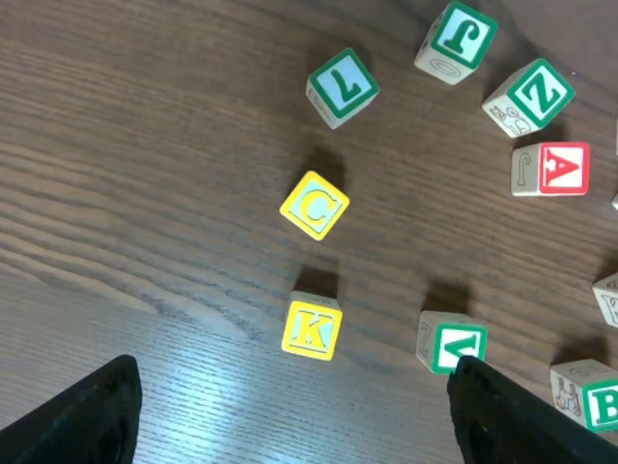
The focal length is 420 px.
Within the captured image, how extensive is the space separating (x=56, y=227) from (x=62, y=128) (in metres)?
0.063

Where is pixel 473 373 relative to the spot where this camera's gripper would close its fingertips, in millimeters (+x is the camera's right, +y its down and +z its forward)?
(38, -5, -9)

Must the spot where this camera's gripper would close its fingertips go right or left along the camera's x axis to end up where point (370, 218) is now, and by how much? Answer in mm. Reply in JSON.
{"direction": "right", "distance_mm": 44}

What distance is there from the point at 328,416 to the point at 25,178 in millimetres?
249

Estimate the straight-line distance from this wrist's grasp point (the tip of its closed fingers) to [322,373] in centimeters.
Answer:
18.8

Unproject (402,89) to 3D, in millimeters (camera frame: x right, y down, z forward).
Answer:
(59, -90, 268)

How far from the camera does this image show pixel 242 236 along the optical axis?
266mm

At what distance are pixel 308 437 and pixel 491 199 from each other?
0.643ft

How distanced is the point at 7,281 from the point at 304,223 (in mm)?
197

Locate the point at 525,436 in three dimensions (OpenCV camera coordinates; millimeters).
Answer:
(35, 33, 68)

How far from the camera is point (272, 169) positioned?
26.6 cm

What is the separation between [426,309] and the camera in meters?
0.275

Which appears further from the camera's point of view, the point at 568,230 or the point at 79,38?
the point at 568,230

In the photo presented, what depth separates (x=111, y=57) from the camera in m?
0.257

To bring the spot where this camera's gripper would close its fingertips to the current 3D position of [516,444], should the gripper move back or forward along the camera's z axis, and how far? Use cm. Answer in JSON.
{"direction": "back", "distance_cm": 2.5}

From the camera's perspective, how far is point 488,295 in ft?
0.909

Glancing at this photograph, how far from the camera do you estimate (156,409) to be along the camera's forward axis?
268 mm

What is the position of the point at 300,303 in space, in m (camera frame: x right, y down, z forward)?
(-0.005, 0.041, 0.240)

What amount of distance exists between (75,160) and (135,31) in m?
0.090

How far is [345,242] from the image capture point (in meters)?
0.270

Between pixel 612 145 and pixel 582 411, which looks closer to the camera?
pixel 582 411

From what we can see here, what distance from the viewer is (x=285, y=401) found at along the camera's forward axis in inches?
10.74

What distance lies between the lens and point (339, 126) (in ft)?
0.875

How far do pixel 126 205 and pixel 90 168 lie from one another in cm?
3.3
